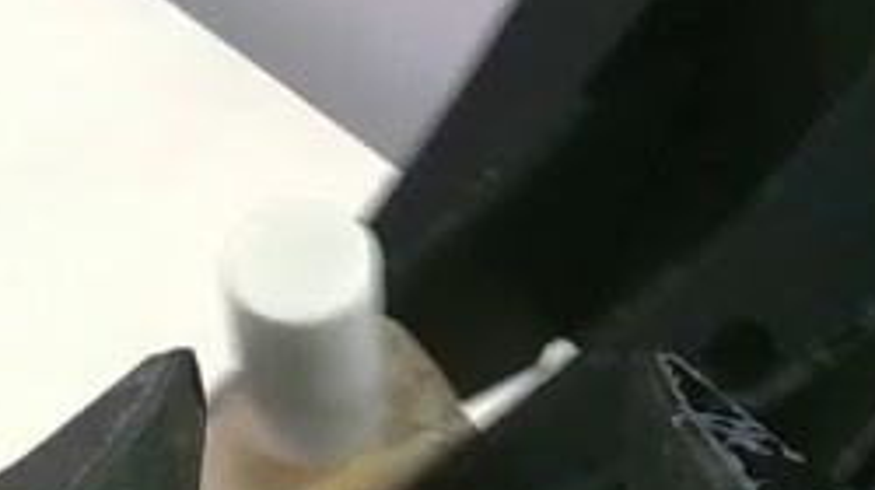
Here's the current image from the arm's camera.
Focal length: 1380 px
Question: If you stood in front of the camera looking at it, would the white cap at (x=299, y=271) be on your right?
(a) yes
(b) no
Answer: (a)

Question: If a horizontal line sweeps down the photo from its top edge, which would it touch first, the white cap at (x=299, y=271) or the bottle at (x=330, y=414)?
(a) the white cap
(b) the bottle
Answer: (a)

